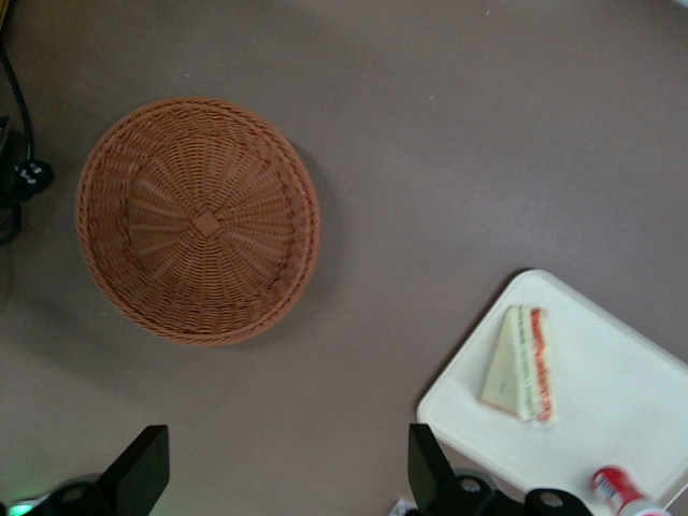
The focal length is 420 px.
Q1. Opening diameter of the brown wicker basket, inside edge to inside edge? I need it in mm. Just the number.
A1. 272

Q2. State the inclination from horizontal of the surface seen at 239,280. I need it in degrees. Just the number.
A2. 1

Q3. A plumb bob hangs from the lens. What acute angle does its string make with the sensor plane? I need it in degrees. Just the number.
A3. 80

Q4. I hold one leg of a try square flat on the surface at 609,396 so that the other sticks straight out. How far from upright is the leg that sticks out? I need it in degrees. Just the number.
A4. 1

